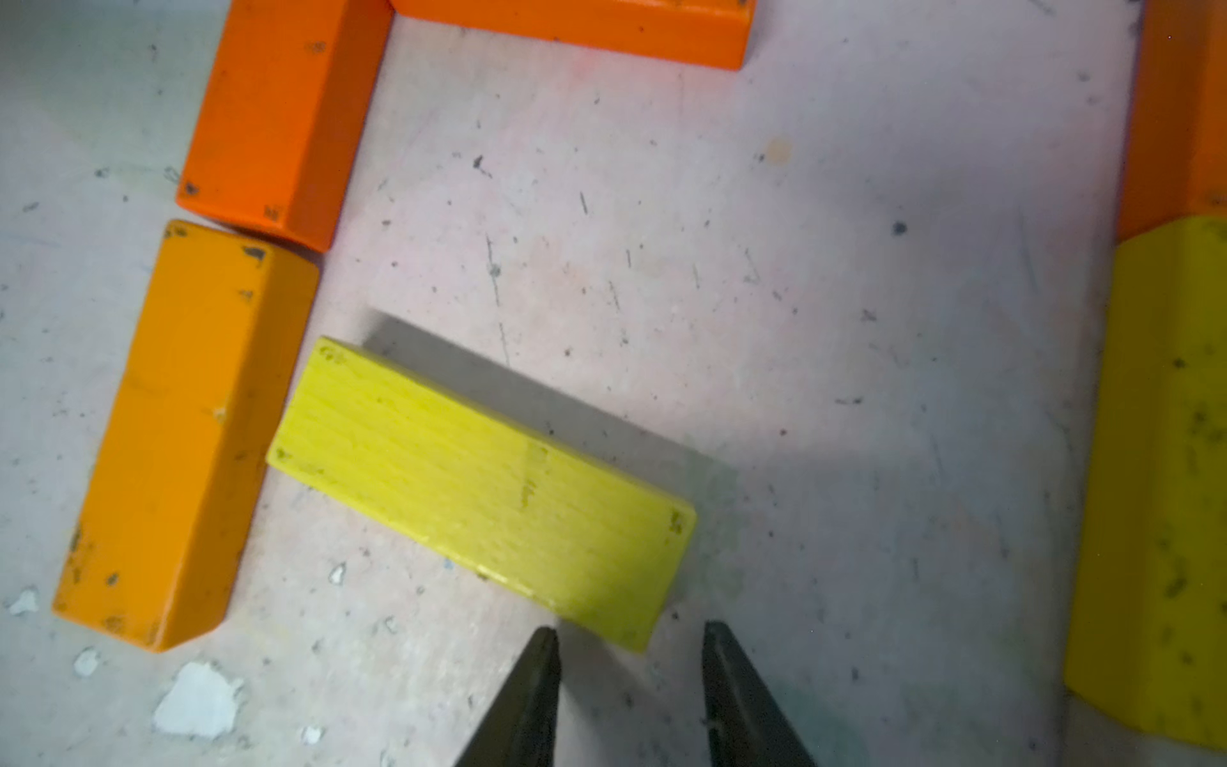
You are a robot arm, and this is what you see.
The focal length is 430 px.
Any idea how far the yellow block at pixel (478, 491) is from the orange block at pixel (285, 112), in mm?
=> I'd say 92 millimetres.
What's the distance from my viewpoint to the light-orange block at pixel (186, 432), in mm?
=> The camera is 96 millimetres from the light-orange block at pixel (186, 432).
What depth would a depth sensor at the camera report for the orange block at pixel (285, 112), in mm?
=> About 98 millimetres.
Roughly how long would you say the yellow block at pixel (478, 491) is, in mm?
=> 87 millimetres or so.
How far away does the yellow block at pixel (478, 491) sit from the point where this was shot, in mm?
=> About 89 millimetres from the camera.
